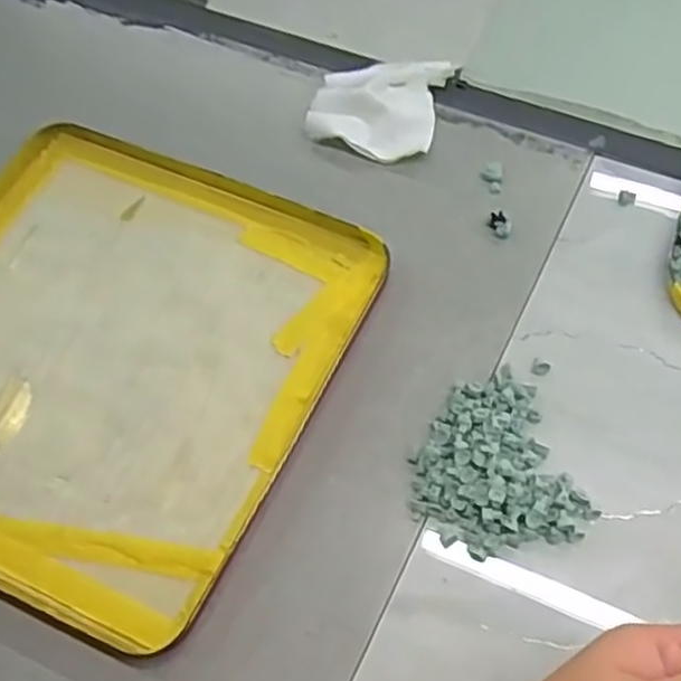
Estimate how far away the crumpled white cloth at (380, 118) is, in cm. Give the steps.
Edge pixels: (305, 117), (435, 117)
Physical span ≈ 7.8 cm
Span in pixels = 435 - 305 = 130 px
Focal length ≈ 780 px
Distance from the camera = focal length · physical span / span in pixels = 780 · 7.8 / 130 = 46.8 cm
